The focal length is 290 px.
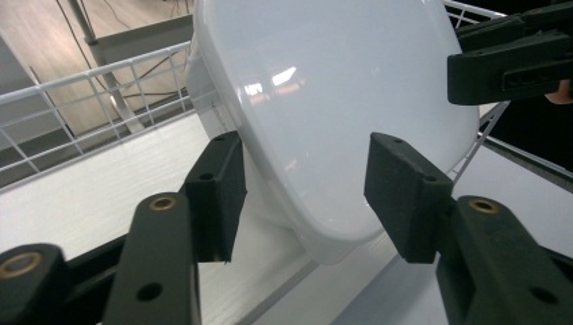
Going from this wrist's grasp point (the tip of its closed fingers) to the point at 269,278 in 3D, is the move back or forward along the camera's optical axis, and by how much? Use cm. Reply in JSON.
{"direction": "forward", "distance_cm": 2.5}

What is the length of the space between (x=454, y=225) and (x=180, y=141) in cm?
18.9

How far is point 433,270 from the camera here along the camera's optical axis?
35.0 cm

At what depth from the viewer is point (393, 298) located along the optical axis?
1.073ft

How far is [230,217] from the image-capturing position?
0.290 feet

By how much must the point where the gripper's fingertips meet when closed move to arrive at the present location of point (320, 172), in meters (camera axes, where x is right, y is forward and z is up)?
(0.005, 0.019, -0.002)

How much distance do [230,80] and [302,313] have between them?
0.268m

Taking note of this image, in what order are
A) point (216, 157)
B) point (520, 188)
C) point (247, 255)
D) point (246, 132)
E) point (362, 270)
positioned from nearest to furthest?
point (216, 157) < point (246, 132) < point (247, 255) < point (362, 270) < point (520, 188)

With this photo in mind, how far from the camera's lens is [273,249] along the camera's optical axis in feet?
0.484

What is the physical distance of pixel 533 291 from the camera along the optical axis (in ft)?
0.163

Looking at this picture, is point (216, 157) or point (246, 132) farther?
point (246, 132)

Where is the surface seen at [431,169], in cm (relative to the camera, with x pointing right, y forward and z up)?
(4.1, 8.2, -0.2)

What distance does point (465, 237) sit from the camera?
63mm

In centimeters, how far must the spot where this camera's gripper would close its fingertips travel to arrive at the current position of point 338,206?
2.6

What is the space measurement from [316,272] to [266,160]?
0.253 m

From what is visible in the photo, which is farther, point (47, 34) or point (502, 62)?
point (47, 34)

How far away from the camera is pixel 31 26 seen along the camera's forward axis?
7.564 ft

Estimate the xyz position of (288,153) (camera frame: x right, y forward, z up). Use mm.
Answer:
(1, 120, 4)

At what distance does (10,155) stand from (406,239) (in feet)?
5.831

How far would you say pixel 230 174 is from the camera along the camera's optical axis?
0.091 meters

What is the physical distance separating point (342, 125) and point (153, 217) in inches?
4.21

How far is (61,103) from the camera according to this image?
1637 mm

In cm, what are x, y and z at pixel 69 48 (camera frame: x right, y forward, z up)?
(-154.5, 207.0, 81.5)

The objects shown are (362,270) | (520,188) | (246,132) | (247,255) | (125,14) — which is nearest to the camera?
(246,132)

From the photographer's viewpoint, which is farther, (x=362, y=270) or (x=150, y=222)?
(x=362, y=270)

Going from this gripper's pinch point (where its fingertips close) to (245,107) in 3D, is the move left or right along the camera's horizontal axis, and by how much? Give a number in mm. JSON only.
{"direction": "left", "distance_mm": 26}
